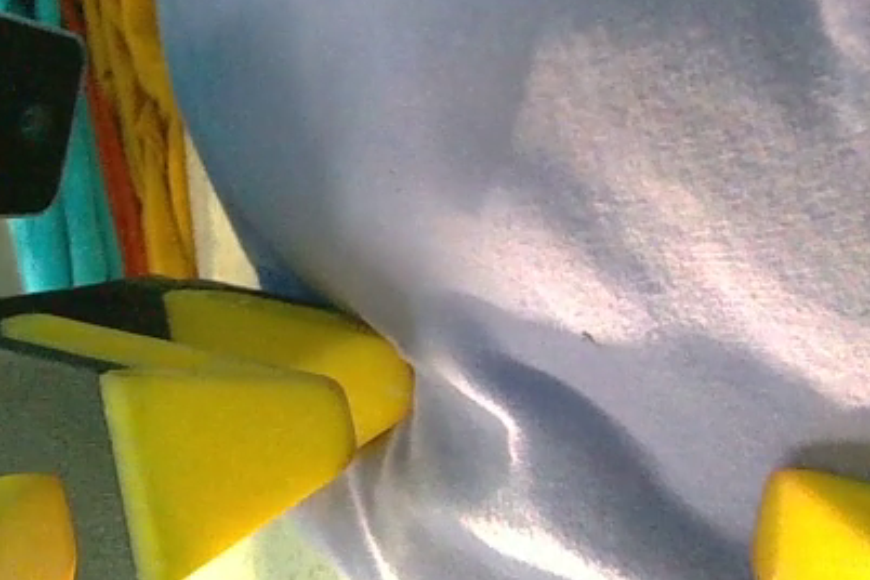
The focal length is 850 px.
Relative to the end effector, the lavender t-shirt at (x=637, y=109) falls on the right.
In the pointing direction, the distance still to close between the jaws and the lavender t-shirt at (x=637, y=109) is 0.03 m.
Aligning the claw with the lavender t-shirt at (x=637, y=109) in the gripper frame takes 0.03 m right and 0.04 m up.
